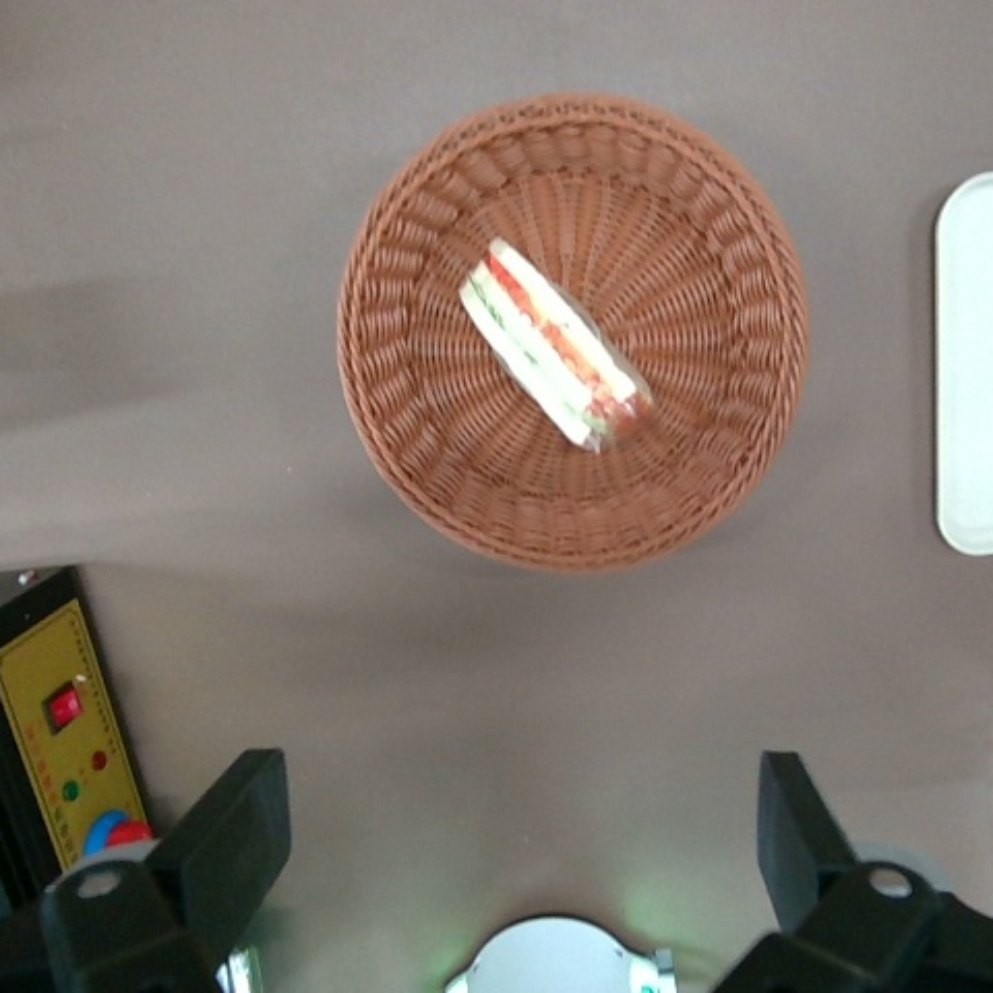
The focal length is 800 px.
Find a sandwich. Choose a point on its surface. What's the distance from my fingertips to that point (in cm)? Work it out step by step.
Where the fingertips would meet: at (529, 764), depth ≈ 16.3 cm
Sandwich: at (553, 346), depth ≈ 45.9 cm
Forward = object depth − fingertip depth = 45.9 − 16.3 = 29.6 cm
Right of the fingertips ≈ -0.8 cm
Down from the fingertips ≈ -14.4 cm
Straight-line distance = √(forward² + right² + down²) = √(29.6² + (-0.8)² + (-14.4)²) = 32.9 cm
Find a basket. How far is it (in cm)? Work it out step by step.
Pixel: (410, 443)
Opposite edges: (573, 96), (573, 569)
Size in pixels = 569 − 96 = 473 px
True size ≈ 28.9 cm
Depth = focal length × true size ÷ size in pixels = 800 × 28.9 ÷ 473 = 48.9 cm
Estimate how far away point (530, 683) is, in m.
0.63
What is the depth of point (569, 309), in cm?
46.2
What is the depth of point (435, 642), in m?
0.61
